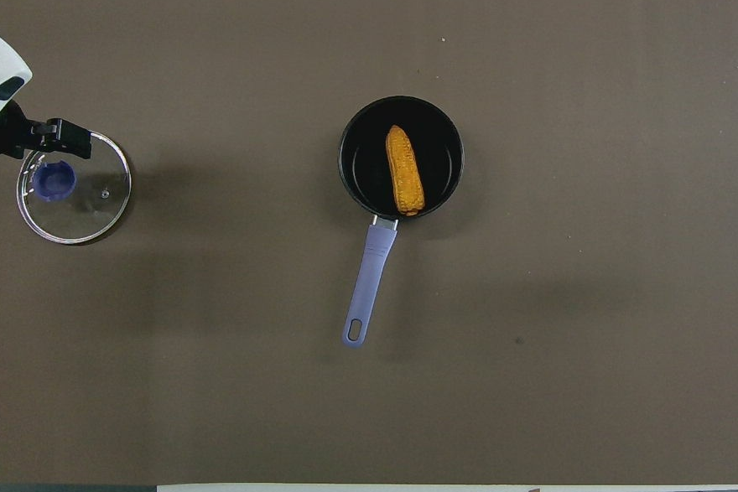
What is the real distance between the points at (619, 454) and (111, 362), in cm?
73.4
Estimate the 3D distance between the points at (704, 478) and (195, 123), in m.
0.902
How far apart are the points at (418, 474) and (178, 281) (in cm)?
44.4
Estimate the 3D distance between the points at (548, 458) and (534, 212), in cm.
35.0
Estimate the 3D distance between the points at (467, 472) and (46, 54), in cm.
88.9
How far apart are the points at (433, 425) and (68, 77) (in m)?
0.756
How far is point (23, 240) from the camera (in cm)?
84.6
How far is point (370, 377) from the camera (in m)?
0.832
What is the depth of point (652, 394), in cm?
82.2
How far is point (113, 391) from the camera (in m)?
0.816
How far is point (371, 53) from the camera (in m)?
0.881
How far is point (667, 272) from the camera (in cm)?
84.6
